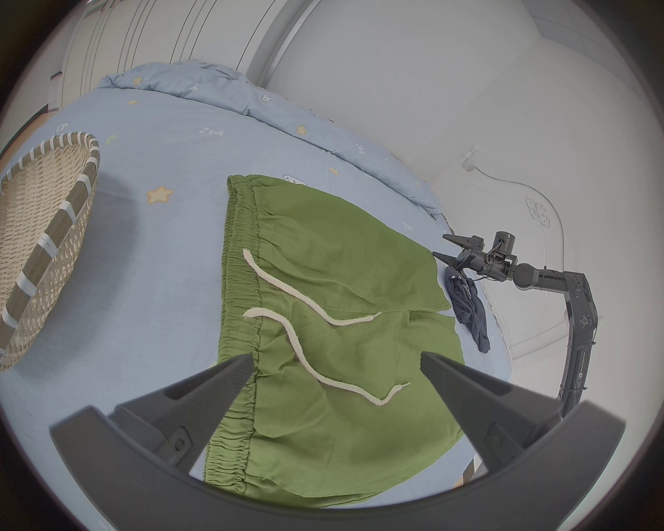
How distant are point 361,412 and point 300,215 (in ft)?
0.880

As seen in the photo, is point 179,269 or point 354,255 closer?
point 179,269

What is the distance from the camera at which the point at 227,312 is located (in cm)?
12.9

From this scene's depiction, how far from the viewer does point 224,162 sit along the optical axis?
256 mm

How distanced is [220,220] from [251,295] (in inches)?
4.61

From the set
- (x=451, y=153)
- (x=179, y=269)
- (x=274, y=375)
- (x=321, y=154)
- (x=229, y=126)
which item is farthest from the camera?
(x=451, y=153)

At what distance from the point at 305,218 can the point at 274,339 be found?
0.183m

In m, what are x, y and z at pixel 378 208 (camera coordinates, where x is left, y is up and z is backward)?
(-0.141, 0.173, -0.513)

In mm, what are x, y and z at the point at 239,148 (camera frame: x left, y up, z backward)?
(187, 238, -300)

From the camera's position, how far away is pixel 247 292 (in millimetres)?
152

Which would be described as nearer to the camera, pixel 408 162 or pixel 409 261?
pixel 409 261

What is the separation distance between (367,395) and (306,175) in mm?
421

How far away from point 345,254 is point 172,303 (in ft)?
0.761

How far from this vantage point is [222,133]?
0.973 ft

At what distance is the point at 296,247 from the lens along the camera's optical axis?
8.25 inches

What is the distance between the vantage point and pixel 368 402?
6.87 inches

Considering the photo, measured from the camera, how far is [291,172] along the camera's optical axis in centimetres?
34.9

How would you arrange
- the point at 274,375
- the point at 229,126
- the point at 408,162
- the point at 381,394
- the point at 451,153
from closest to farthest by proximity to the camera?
the point at 274,375 < the point at 381,394 < the point at 229,126 < the point at 451,153 < the point at 408,162

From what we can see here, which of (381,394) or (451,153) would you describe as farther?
(451,153)

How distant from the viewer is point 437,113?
120.2 cm

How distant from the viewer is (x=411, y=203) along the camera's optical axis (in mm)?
812

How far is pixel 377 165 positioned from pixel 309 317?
0.697 m

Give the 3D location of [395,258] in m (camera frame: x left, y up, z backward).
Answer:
(-0.137, 0.016, -0.372)
